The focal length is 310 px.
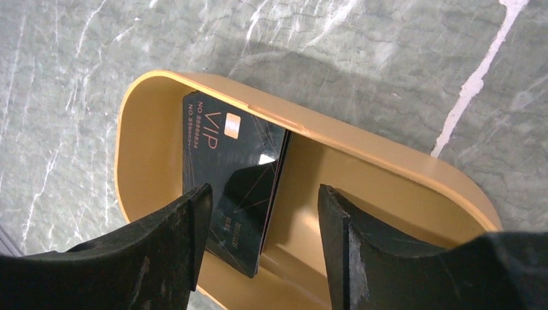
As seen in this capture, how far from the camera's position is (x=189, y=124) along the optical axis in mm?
161

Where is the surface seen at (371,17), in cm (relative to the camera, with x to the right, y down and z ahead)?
(4.2, -6.0, 13.2)

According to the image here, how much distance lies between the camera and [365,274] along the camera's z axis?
71 millimetres

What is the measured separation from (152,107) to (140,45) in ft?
0.23

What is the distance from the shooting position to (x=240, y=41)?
0.17 m

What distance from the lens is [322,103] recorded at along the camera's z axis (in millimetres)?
151

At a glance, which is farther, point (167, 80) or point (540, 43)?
point (167, 80)

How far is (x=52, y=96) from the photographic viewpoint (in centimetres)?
29.4

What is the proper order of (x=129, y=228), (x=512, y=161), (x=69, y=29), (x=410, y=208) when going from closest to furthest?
(x=129, y=228) < (x=512, y=161) < (x=410, y=208) < (x=69, y=29)

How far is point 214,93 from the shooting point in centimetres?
12.8

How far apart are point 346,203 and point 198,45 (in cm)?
13.2

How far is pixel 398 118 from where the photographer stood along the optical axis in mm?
134

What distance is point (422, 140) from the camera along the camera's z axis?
13.1 centimetres

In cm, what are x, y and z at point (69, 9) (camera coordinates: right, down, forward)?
(-16.8, -12.0, 25.2)

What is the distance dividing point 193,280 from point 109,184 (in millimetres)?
183

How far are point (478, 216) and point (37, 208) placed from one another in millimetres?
441

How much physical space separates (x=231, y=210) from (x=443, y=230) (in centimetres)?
9.8

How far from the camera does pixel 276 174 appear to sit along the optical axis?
14.1 cm

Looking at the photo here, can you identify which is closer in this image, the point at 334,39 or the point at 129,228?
the point at 129,228

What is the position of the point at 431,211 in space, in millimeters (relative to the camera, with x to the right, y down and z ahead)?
(68, 24, 131)

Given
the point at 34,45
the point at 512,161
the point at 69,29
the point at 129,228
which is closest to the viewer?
the point at 129,228

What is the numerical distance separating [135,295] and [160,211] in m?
0.04

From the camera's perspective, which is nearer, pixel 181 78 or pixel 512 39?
pixel 512 39
